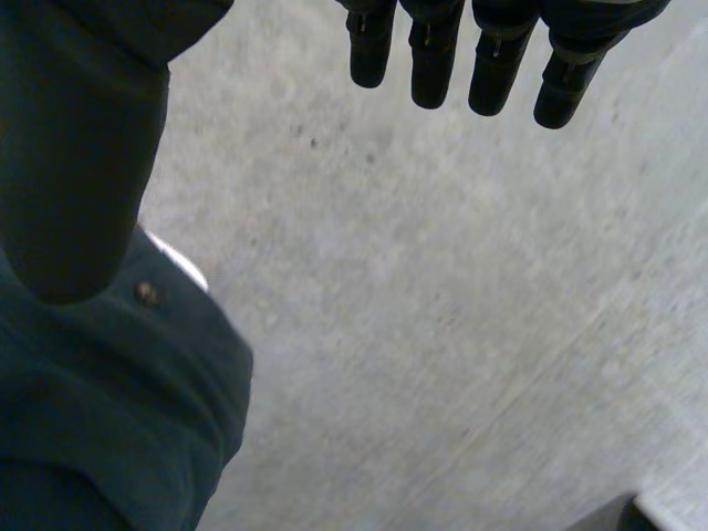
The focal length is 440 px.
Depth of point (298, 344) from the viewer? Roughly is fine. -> about 62 centimeters
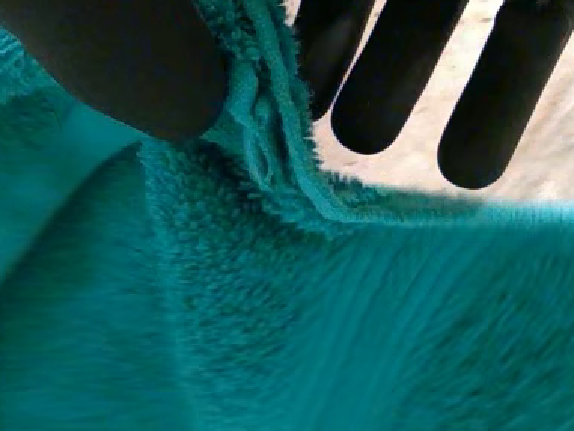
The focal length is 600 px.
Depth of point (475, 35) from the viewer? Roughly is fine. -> about 72 centimeters
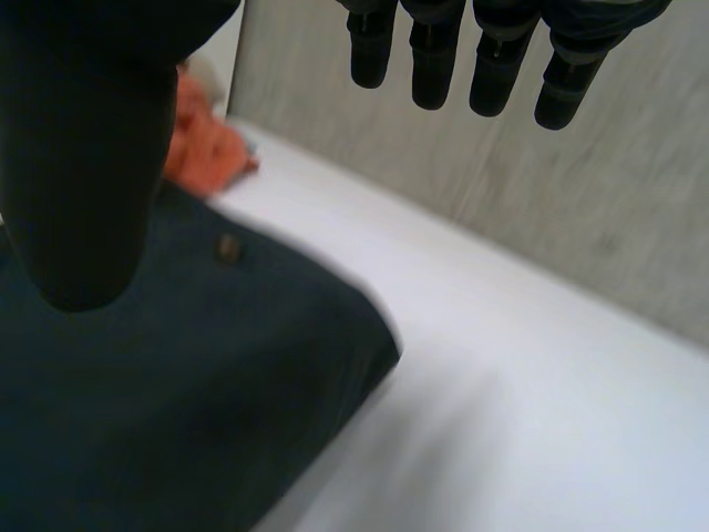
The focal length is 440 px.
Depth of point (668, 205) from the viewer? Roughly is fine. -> about 53 centimeters
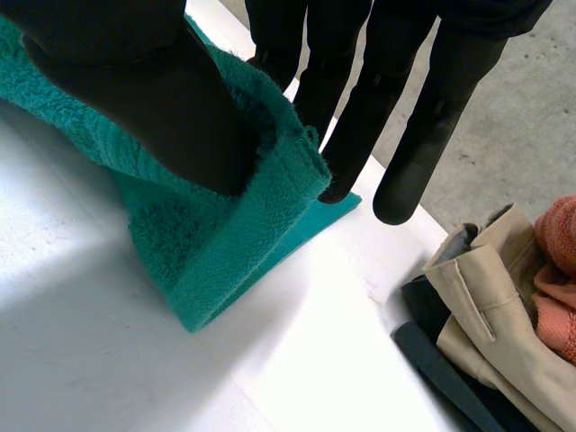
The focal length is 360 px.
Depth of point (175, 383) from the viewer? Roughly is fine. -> about 15 centimeters
